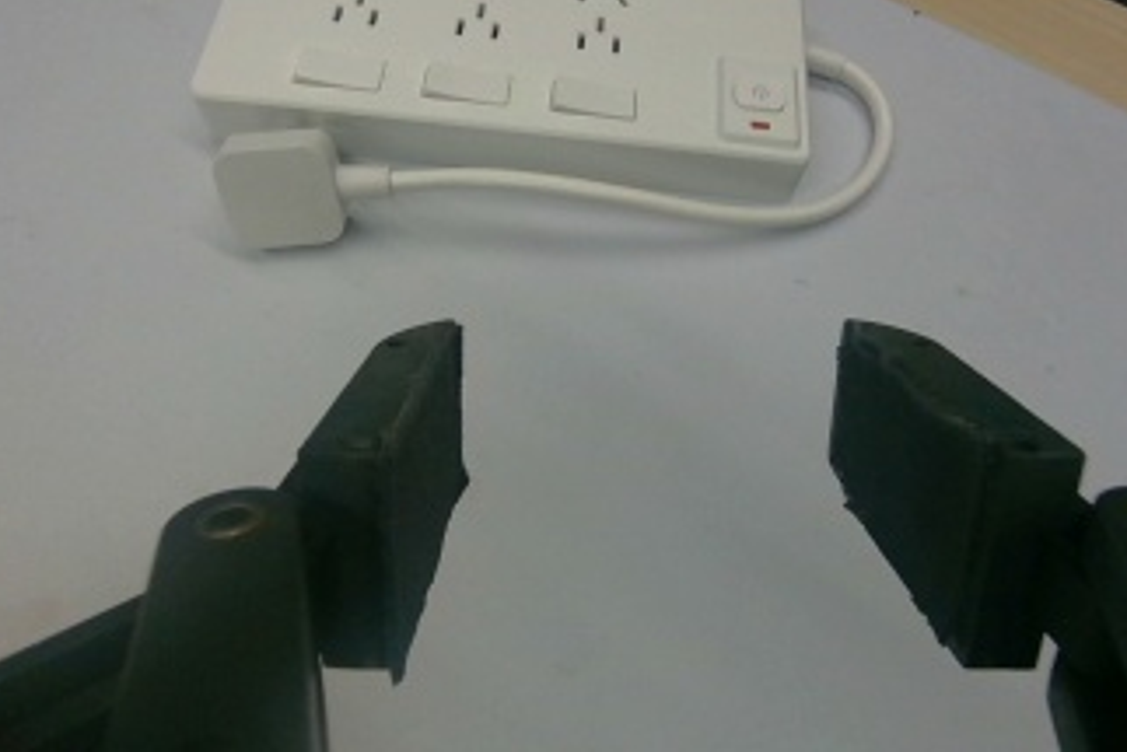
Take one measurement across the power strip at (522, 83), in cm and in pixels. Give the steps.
Actual size: about 21.3 cm
Edges: (194, 83), (806, 83)
Size in pixels = 806 - 194 = 612 px
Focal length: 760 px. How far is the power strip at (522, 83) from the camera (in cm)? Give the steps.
Depth = focal length * actual size / size in pixels = 760 * 21.3 / 612 = 26.5 cm
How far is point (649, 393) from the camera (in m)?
0.245
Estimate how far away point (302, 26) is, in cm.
26.9
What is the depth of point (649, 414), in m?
0.242
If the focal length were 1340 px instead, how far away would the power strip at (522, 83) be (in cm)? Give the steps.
Depth = focal length * actual size / size in pixels = 1340 * 21.3 / 612 = 46.6 cm
